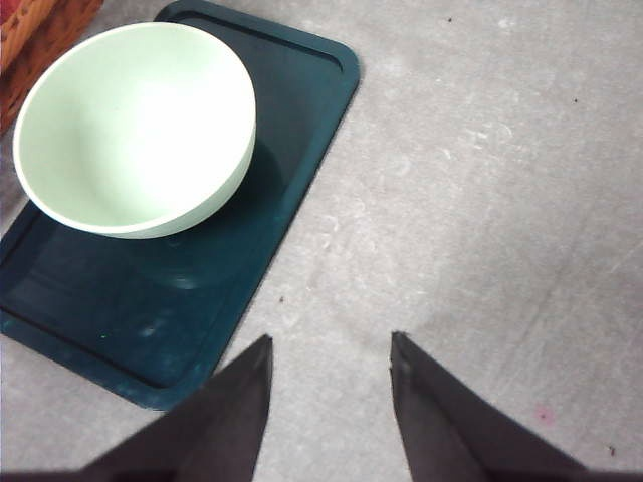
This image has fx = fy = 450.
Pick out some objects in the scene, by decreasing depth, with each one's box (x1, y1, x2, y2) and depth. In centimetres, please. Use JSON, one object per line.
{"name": "brown wicker basket", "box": [0, 0, 102, 134], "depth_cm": 32.3}
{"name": "light green bowl", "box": [14, 22, 255, 238], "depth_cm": 30.0}
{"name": "dark green tray", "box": [0, 0, 359, 409], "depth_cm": 27.0}
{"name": "brown wicker basket", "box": [0, 0, 58, 72], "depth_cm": 26.3}

